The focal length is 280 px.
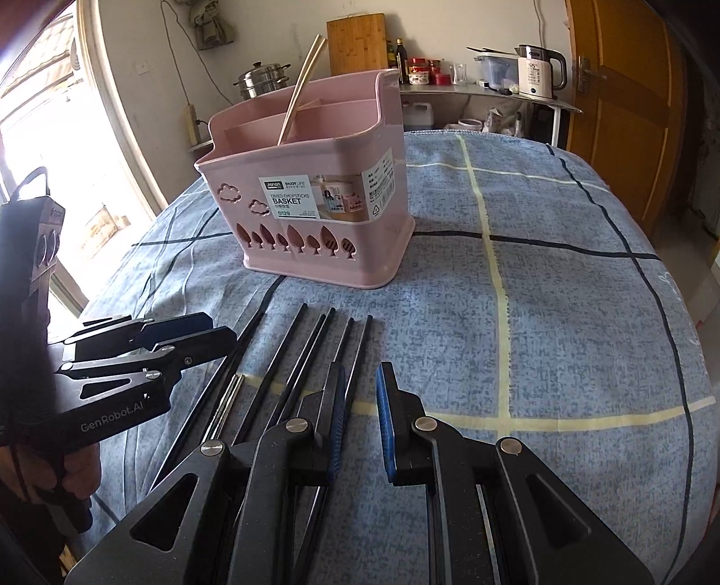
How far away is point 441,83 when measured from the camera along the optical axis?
955mm

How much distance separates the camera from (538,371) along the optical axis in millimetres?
129

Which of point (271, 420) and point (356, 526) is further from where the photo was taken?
point (271, 420)

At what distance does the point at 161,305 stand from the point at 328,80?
0.835 ft

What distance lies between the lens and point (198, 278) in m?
0.24

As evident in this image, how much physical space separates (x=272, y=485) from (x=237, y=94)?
1.92m

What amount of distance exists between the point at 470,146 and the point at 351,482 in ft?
1.43

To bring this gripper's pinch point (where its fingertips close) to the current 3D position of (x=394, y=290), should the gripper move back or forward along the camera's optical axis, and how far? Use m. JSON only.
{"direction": "forward", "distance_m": 0.060}

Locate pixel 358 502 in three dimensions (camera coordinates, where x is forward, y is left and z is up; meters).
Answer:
(0.107, 0.000, -0.095)

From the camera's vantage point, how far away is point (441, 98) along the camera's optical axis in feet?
3.56

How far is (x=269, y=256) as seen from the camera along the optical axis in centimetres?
22.2

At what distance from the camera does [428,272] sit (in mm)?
194

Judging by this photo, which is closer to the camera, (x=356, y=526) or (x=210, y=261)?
(x=356, y=526)

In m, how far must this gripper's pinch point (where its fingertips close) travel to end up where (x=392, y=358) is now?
0.03

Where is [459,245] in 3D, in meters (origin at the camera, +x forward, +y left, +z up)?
(0.208, -0.081, 0.045)

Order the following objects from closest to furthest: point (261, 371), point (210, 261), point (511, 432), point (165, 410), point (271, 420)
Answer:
point (165, 410) → point (511, 432) → point (271, 420) → point (261, 371) → point (210, 261)

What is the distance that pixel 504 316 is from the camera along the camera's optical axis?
0.16 m

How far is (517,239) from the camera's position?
0.20 m

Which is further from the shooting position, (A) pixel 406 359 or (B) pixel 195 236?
(B) pixel 195 236

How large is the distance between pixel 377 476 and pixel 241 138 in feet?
0.82

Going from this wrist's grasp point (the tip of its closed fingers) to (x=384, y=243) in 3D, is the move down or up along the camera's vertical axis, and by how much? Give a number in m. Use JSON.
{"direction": "up", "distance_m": 0.076}

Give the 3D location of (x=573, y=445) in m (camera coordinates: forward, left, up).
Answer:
(0.097, -0.113, -0.075)

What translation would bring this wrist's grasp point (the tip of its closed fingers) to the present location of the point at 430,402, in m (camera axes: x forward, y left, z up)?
(0.005, -0.037, -0.015)

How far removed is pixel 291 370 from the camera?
6.39 inches

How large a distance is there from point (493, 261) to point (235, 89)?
72.27 inches

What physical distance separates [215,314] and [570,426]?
25.6cm

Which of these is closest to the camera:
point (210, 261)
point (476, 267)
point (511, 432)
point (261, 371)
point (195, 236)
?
point (511, 432)
